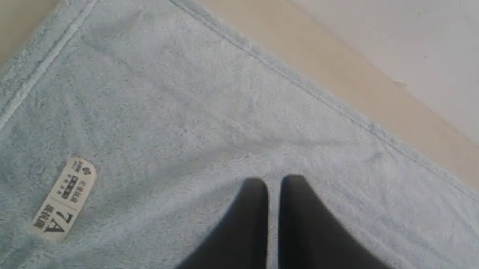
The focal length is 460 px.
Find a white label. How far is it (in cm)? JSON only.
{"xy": [64, 208], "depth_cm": 28.0}
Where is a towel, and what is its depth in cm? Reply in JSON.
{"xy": [192, 119], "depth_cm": 39.7}
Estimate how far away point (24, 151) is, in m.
0.286
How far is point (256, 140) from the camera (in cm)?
43.4
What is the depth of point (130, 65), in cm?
38.8
